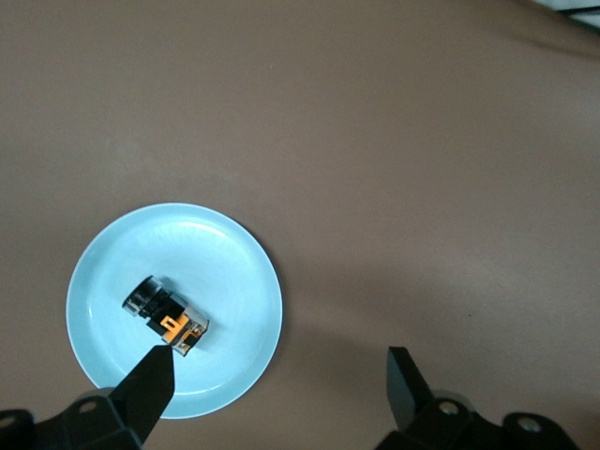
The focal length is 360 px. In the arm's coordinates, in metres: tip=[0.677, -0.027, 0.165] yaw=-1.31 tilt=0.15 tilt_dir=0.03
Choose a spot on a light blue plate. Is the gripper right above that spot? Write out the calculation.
Light blue plate: pixel (217, 254)
Spot straight below the gripper: (286, 307)
Offset right in the picture ~ -0.061 m
Offset up in the picture ~ 0.049 m
Picture right, in the arm's axes = (cos(yaw), sin(yaw)) = (cos(-1.31), sin(-1.31)) = (0.258, -0.966)
Picture up, in the arm's axes = (-sin(yaw), cos(yaw)) = (0.966, 0.258)
Move = offset right * picture right + offset up * picture up = -0.061 * (0.258, -0.966) + 0.049 * (0.966, 0.258) = (0.032, 0.072) m
Target = tip + move = (0.677, -0.027) + (0.032, 0.072) = (0.709, 0.045) m
Length of the move = sqrt(0.032**2 + 0.072**2) = 0.079 m
Lined up (within 0.02 m)? 0.079 >= 0.02, so no
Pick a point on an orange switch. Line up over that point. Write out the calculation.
Orange switch: pixel (167, 320)
Spot straight below the gripper: (286, 307)
Offset right in the picture ~ -0.097 m
Offset up in the picture ~ -0.002 m
Picture right, in the arm's axes = (cos(yaw), sin(yaw)) = (cos(-1.31), sin(-1.31)) = (0.258, -0.966)
Picture up, in the arm's axes = (-sin(yaw), cos(yaw)) = (0.966, 0.258)
Move = offset right * picture right + offset up * picture up = -0.097 * (0.258, -0.966) + (-0.002) * (0.966, 0.258) = (-0.027, 0.093) m
Target = tip + move = (0.677, -0.027) + (-0.027, 0.093) = (0.650, 0.066) m
Length of the move = sqrt((-0.027)**2 + 0.093**2) = 0.097 m
Lined up before moving (within 0.02 m)? 0.097 >= 0.02, so no
